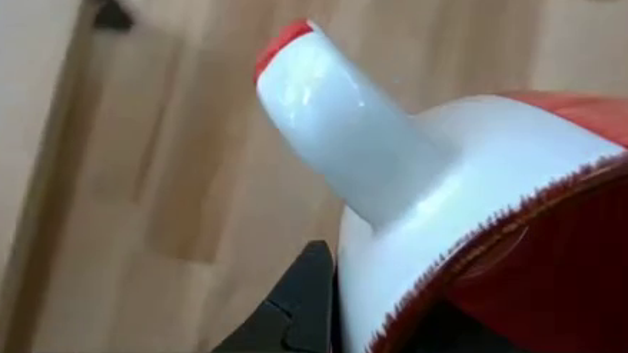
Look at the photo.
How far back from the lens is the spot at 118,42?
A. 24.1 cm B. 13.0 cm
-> A. 24.1 cm
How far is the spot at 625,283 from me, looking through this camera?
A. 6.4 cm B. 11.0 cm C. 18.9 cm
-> B. 11.0 cm
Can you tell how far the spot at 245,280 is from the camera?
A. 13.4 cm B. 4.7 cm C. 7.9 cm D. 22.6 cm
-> D. 22.6 cm
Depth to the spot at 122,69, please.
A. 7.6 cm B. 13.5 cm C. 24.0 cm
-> C. 24.0 cm
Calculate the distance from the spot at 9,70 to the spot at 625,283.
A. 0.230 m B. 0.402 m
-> A. 0.230 m
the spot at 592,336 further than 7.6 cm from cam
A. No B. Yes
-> B. Yes
